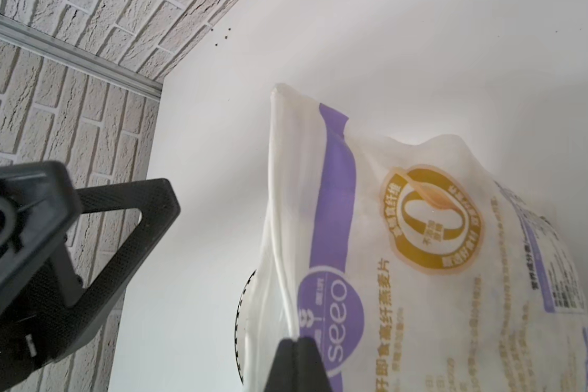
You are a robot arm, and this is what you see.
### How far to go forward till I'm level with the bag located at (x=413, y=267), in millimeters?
around 40 mm

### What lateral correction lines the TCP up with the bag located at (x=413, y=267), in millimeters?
41 mm to the right

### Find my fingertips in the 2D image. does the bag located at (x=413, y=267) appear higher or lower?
higher

